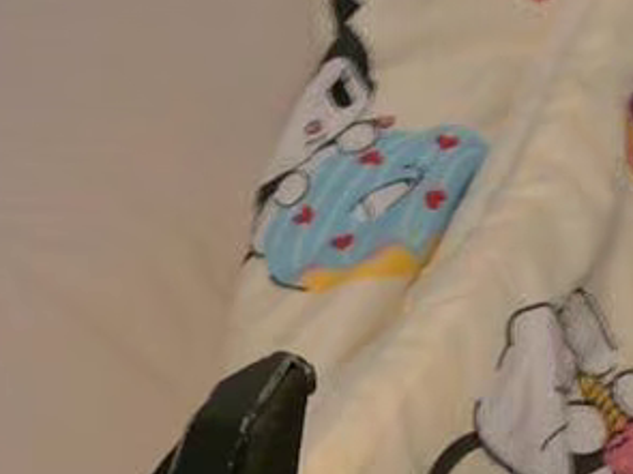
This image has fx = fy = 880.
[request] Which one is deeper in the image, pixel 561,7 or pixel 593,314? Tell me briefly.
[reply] From the camera's viewpoint, the farther of pixel 593,314 and pixel 561,7 is pixel 561,7.
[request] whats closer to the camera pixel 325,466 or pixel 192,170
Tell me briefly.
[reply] Depth-wise, of pixel 325,466 and pixel 192,170, the nearer is pixel 325,466.
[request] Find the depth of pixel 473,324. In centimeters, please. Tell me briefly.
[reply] From the viewpoint of this photo, pixel 473,324 is 35.3 cm away.
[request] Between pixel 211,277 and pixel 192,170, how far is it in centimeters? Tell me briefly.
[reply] Between pixel 192,170 and pixel 211,277, the distance is 9.3 cm.
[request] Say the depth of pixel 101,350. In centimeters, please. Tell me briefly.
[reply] Pixel 101,350 lies at roughly 52.1 cm from the camera.
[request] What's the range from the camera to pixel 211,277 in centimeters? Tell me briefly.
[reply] The estimated depth of pixel 211,277 from the camera is 53.8 cm.
